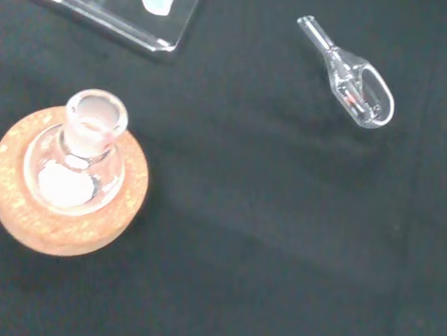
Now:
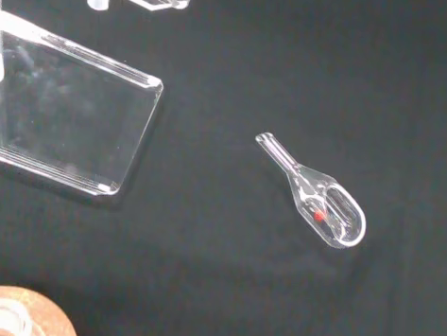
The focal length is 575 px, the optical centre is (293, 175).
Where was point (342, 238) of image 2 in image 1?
[373, 119]
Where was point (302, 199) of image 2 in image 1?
[337, 82]
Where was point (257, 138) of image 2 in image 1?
[298, 20]
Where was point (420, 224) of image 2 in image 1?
[440, 119]
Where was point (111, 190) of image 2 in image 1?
[169, 47]
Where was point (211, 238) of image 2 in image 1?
[255, 103]
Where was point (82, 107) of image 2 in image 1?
out of view
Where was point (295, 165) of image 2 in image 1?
[332, 47]
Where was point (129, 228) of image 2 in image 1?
[184, 84]
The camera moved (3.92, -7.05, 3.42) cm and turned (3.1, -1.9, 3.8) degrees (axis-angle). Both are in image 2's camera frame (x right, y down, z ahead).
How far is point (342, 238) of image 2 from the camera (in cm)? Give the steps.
In image 1: (373, 119)
Lens distortion: small
With the camera's turn undone = (373, 119) rotated by (-3.1, 1.9, -3.8) degrees = (389, 144)
Disparity in y = 144 - 238 = -94 px
Pixels from centre = 144 - 175 = -31 px
Depth = (focal length * move down - pixels from centre * move ahead) / disparity = (575 * (-7.05) - (-31) * 3.42) / (-94) = (-4053.75 - (-106.02)) / (-94) = -3947.73 / (-94) = 42.0 cm
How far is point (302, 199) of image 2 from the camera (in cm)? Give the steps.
In image 1: (337, 82)
Lens distortion: small
With the camera's turn undone = (337, 82) rotated by (-3.1, 1.9, -3.8) degrees = (351, 110)
Disparity in y = 110 - 199 = -89 px
Pixels from centre = 110 - 175 = -65 px
Depth = (focal length * move down - pixels from centre * move ahead) / disparity = (575 * (-7.05) - (-65) * 3.42) / (-89) = (-4053.75 - (-222.3)) / (-89) = -3831.45 / (-89) = 43.0 cm
